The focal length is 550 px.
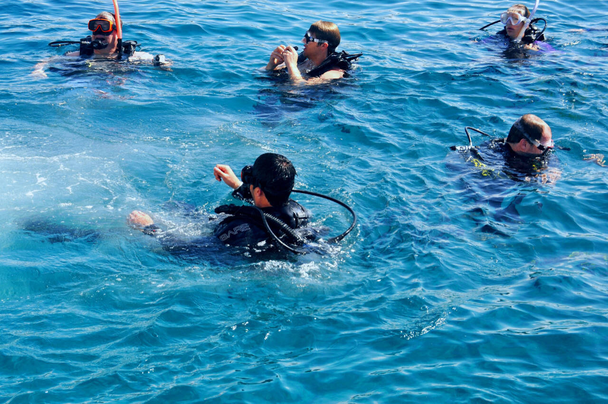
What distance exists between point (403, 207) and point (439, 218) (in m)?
0.39

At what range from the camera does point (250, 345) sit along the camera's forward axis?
3.70 meters

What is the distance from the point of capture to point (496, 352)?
3.71 meters

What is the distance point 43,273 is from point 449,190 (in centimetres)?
408

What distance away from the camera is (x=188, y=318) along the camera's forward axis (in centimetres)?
394

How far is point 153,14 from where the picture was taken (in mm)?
12492

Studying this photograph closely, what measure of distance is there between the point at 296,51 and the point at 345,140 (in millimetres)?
2305

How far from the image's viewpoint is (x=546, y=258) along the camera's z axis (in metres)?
4.84

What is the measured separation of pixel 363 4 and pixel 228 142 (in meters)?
9.23

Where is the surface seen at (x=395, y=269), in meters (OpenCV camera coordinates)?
(0.77, 0.57, 4.62)

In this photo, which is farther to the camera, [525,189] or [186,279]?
[525,189]

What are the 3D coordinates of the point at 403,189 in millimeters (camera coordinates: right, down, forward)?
(1099, -141, 6039)

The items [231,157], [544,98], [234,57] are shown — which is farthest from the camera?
[234,57]

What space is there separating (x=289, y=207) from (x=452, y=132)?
3750 mm

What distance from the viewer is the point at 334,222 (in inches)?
215

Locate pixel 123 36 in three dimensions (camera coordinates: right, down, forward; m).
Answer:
(-3.54, -3.25, 10.80)

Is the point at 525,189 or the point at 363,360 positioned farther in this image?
the point at 525,189

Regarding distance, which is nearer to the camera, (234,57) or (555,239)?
(555,239)

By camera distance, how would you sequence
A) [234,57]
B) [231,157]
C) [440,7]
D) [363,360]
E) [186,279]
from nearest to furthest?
[363,360] → [186,279] → [231,157] → [234,57] → [440,7]

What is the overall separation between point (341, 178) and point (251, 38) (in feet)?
20.6

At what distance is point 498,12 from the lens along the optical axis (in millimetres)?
14156

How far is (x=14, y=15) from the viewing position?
11.8m

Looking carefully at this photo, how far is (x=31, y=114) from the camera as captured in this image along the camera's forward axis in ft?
24.1
